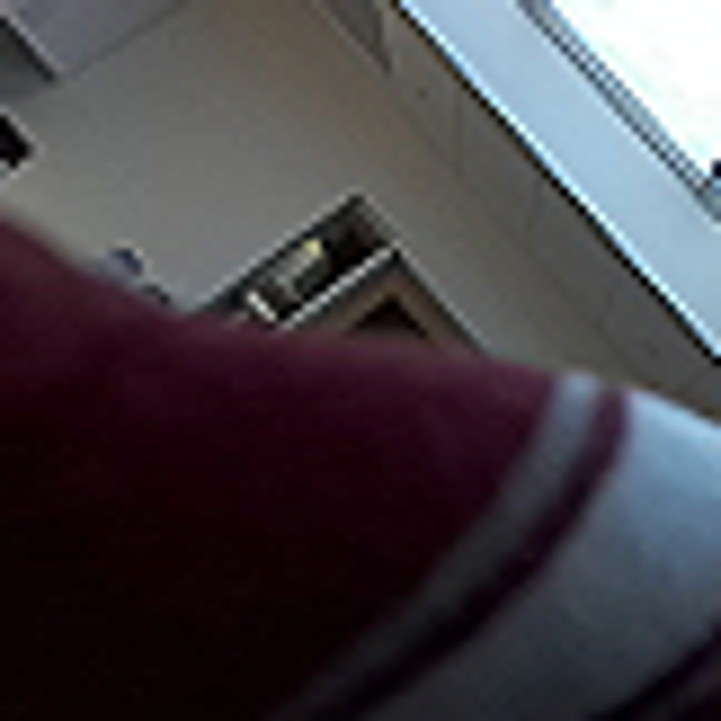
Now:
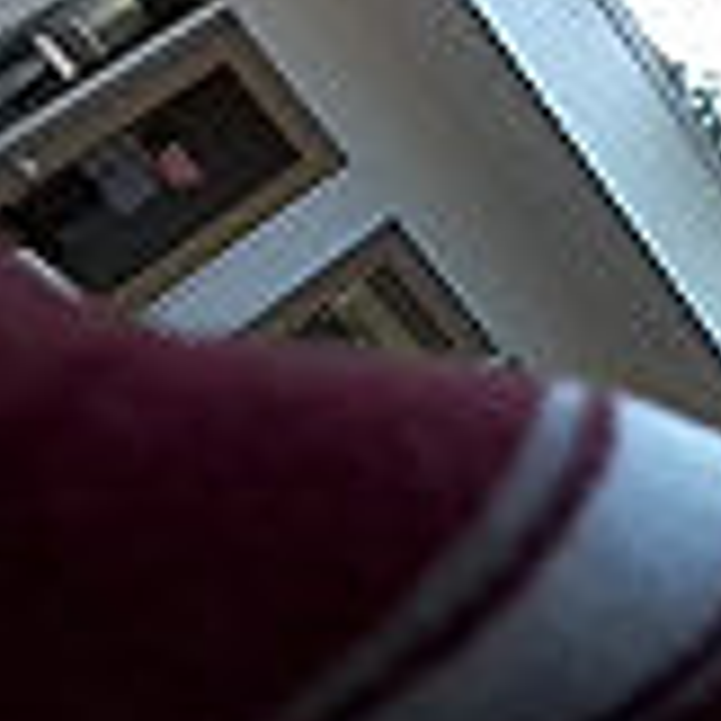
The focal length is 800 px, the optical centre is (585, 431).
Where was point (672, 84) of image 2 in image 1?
out of view
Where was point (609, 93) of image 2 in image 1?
out of view
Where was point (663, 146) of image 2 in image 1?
out of view
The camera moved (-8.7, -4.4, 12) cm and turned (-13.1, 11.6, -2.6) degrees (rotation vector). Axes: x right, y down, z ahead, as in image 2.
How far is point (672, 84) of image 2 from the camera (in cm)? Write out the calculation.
In image 1: out of view, so can't triangulate
Depth ~ 262.6 cm
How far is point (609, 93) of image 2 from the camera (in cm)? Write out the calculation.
In image 1: out of view, so can't triangulate
Depth ~ 258.5 cm
